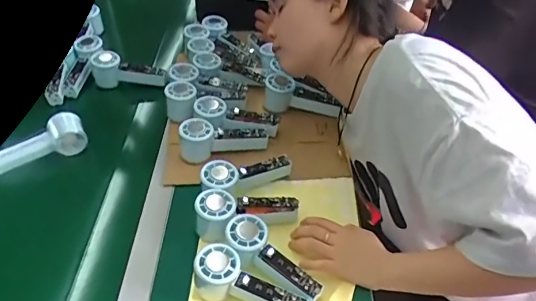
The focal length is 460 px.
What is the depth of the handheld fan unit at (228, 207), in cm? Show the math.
Edge pixels: (196, 215), (297, 215)
Real size ≈ 15.0 cm
Apparent size = 297 - 196 = 101 px
Distance = focal length × real size / apparent size = 460 × 15.0 / 101 = 68.3 cm
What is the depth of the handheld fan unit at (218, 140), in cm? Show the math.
Edge pixels: (179, 140), (268, 140)
Real size ≈ 15.4 cm
Apparent size = 268 - 179 = 89 px
Distance = focal length × real size / apparent size = 460 × 15.4 / 89 = 79.6 cm
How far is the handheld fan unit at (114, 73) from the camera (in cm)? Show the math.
Edge pixels: (91, 71), (165, 71)
Real size ≈ 15.1 cm
Apparent size = 165 - 91 = 74 px
Distance = focal length × real size / apparent size = 460 × 15.1 / 74 = 93.9 cm
